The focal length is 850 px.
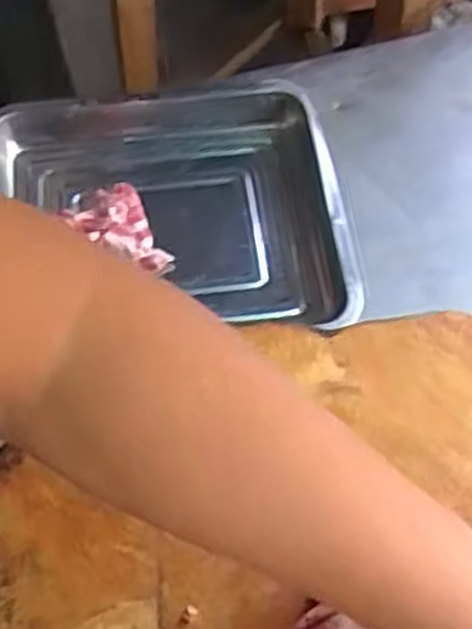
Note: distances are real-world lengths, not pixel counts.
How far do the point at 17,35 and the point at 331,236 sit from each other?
2.296 ft

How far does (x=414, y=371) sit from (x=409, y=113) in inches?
12.03

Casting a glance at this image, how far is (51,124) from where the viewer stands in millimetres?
760

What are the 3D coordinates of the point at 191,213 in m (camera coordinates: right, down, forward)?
(-0.040, -0.092, 0.766)

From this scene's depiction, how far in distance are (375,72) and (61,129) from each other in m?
0.31

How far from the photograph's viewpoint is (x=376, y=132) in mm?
782

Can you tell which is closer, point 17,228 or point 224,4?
point 17,228

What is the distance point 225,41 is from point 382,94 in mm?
726

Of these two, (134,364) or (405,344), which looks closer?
(134,364)

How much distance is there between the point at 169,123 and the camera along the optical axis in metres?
0.77

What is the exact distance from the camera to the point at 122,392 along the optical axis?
275 mm

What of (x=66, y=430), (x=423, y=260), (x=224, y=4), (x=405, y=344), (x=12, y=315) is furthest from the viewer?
(x=224, y=4)

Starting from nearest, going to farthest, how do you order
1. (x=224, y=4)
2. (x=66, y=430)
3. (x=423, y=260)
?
1. (x=66, y=430)
2. (x=423, y=260)
3. (x=224, y=4)

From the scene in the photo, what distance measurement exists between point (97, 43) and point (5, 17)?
26.01 inches

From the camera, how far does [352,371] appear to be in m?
0.60

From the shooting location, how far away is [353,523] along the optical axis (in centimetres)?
30.4

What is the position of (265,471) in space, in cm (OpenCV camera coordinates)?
(1.0, 5.2, 29.3)

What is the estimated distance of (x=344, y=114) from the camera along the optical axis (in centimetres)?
80.7

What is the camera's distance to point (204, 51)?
1494mm

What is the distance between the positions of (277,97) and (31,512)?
1.387 ft

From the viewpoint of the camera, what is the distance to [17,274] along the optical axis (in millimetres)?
258

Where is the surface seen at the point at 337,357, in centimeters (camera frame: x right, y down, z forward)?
(7.0, 2.9, 60.0)

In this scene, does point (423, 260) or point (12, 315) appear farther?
point (423, 260)
